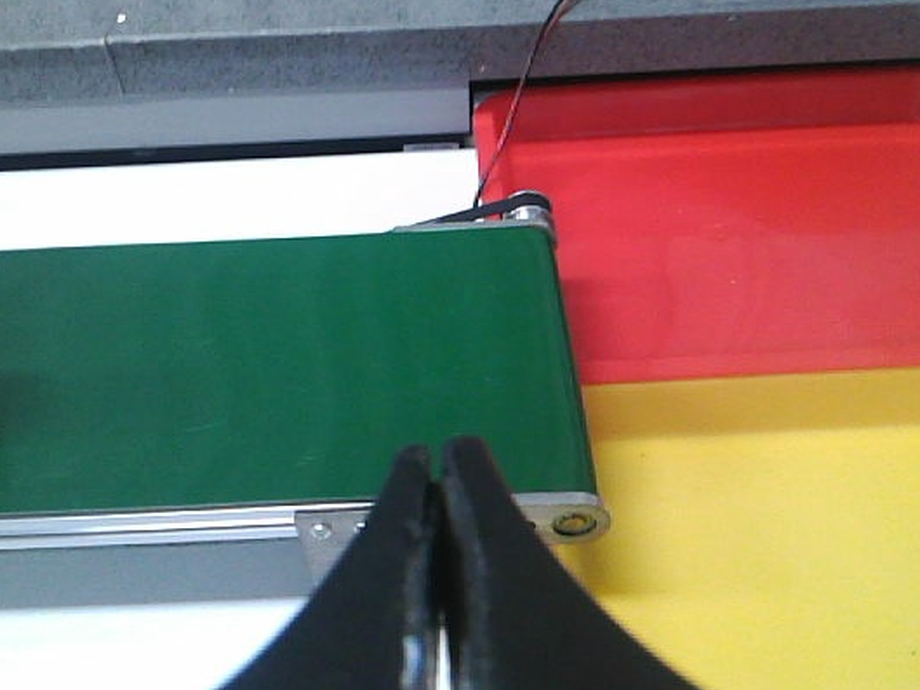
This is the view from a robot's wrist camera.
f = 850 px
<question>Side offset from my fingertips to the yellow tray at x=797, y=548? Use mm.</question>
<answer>147 millimeters right</answer>
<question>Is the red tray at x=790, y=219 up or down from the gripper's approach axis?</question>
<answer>down</answer>
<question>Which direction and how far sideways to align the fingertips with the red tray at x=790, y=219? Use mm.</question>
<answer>205 millimeters right</answer>
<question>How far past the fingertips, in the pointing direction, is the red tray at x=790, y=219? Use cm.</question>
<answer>~38.8 centimeters</answer>
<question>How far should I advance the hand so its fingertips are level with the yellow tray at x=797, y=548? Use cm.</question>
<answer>~19.9 centimeters</answer>
